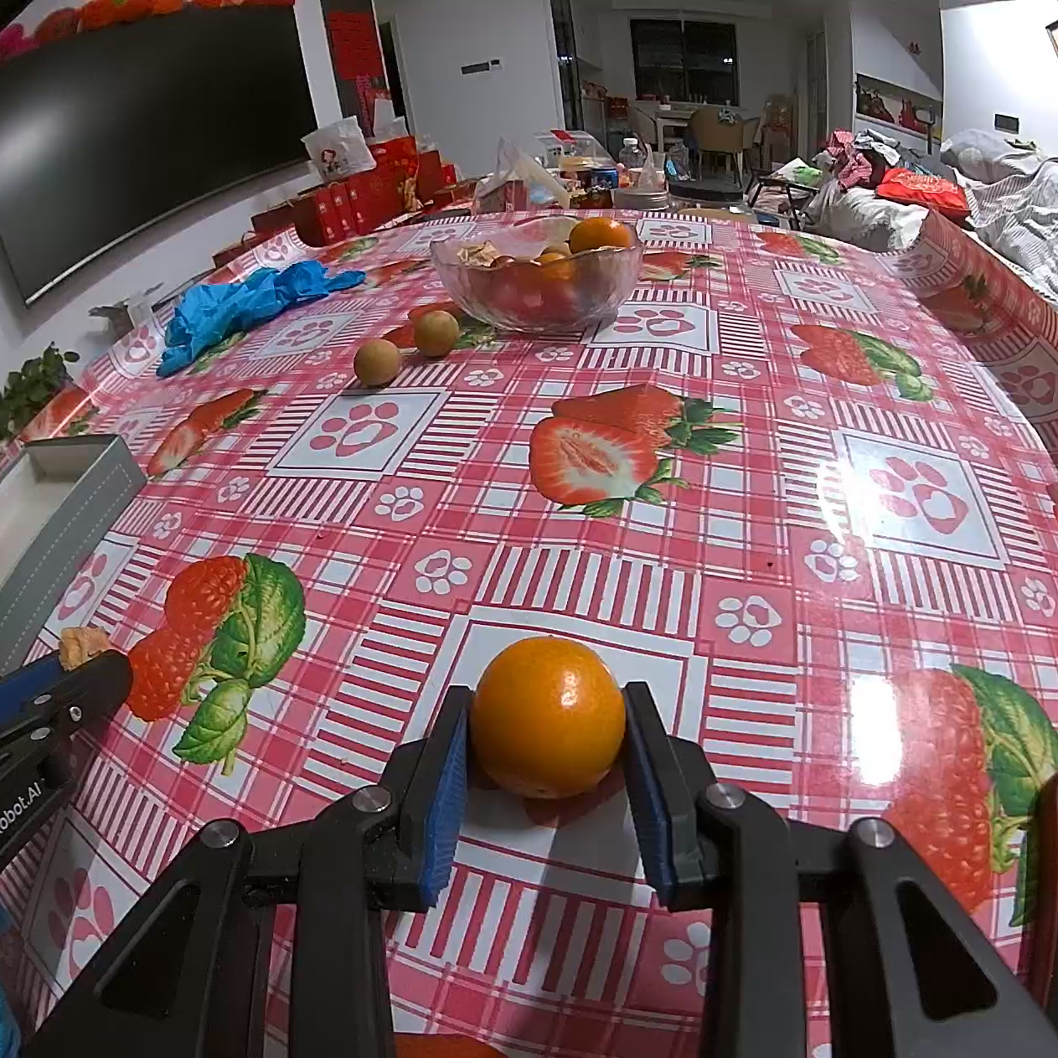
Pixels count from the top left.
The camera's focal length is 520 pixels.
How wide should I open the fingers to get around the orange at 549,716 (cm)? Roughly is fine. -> 3
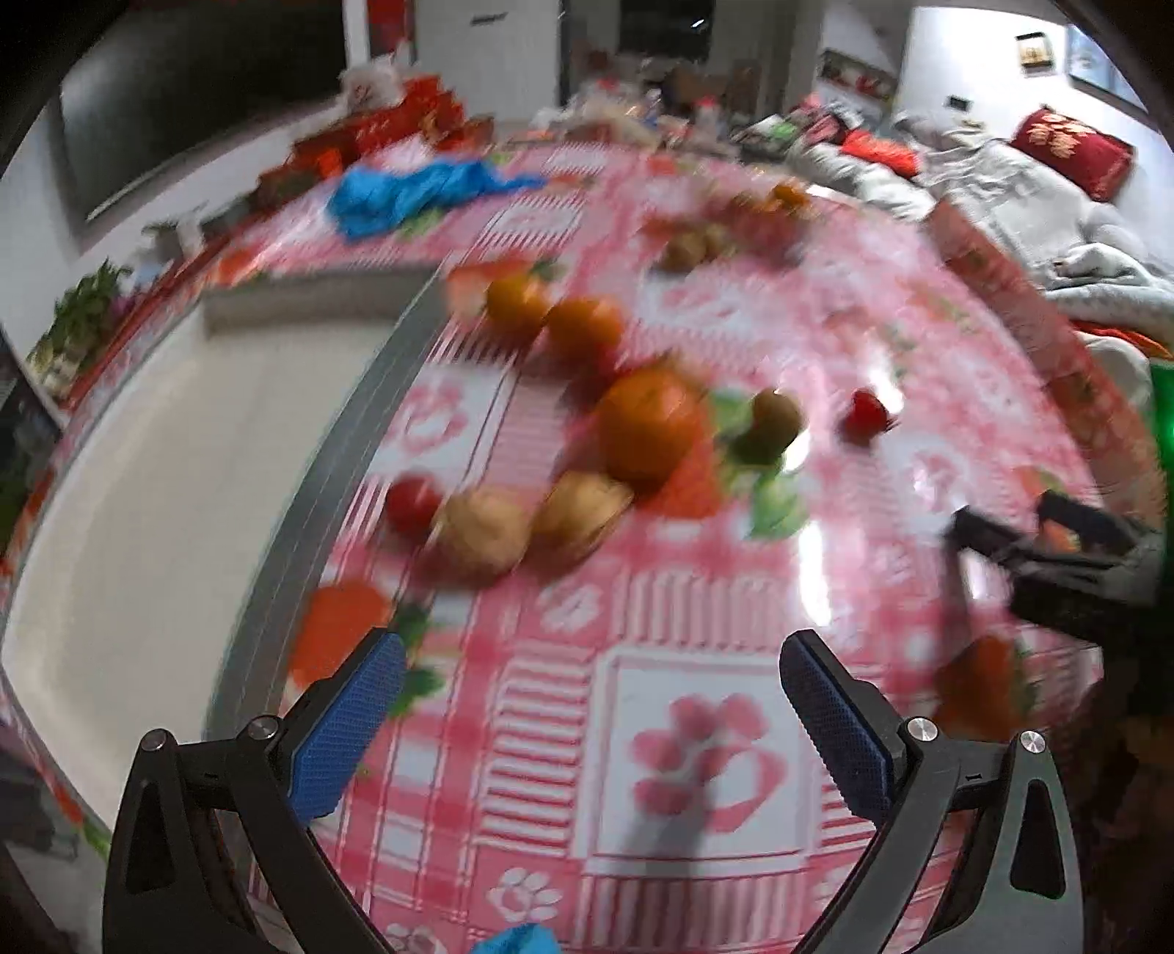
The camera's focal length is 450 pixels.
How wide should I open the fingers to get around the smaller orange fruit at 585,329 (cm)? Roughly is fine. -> 3
